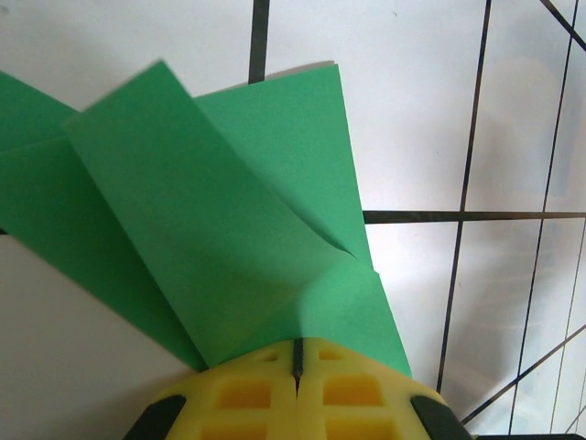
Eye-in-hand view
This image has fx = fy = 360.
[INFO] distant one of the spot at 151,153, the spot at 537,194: the spot at 537,194
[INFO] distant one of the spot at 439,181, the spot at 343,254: the spot at 439,181
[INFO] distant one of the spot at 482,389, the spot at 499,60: the spot at 482,389
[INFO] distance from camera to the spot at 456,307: 152mm
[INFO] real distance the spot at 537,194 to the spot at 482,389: 108mm
